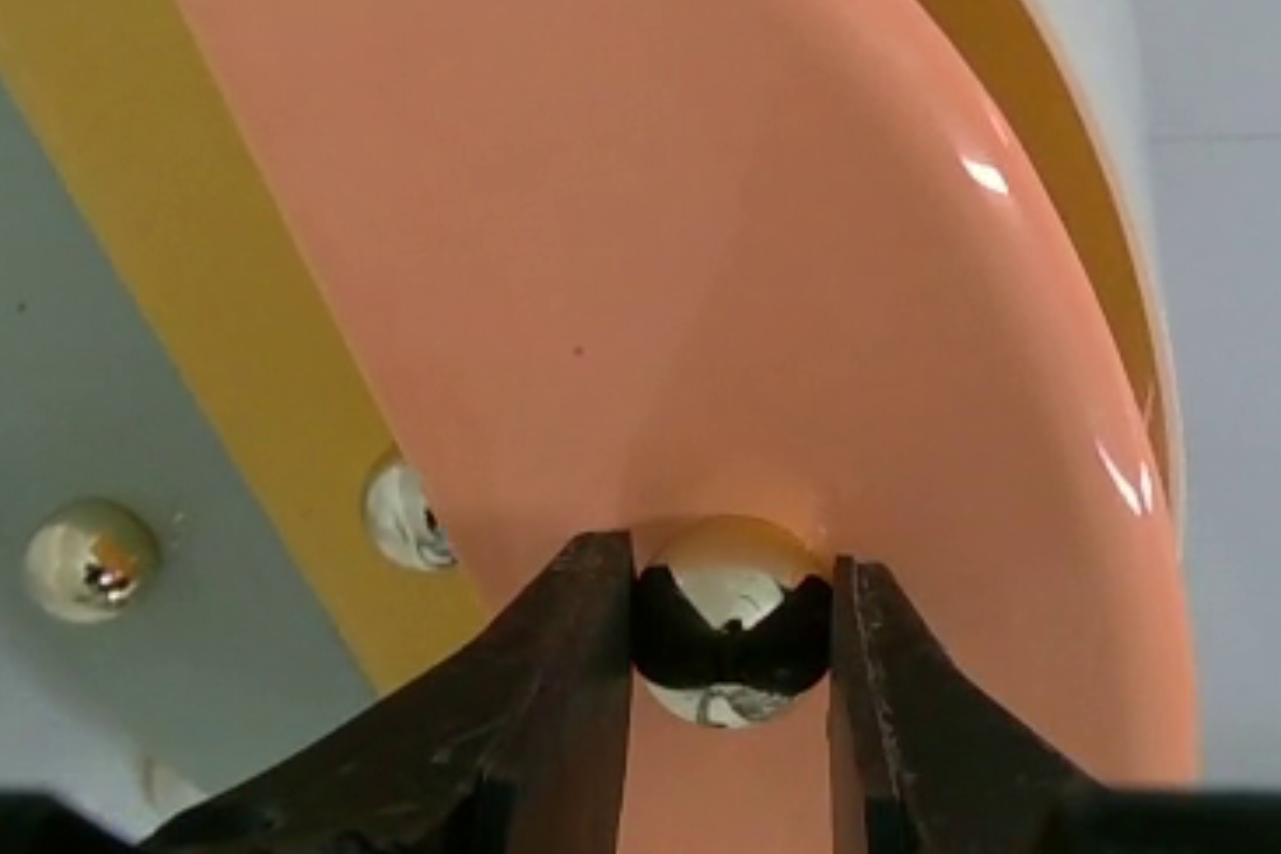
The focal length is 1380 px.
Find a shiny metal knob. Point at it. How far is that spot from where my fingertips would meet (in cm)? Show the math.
Where the fingertips would meet: pixel (727, 583), depth: about 14.9 cm
Shiny metal knob: pixel (96, 558), depth: about 25.9 cm
Ahead = object depth - fingertip depth = 25.9 - 14.9 = 11.0 cm
Right of the fingertips: about -12.4 cm
Down from the fingertips: about 0.8 cm
Straight-line distance = sqrt(ahead^2 + right^2 + down^2) = sqrt(11.0^2 + (-12.4)^2 + 0.8^2) = 16.6 cm
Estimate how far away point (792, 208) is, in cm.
13.9
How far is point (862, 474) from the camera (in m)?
0.152
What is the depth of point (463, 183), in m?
0.147
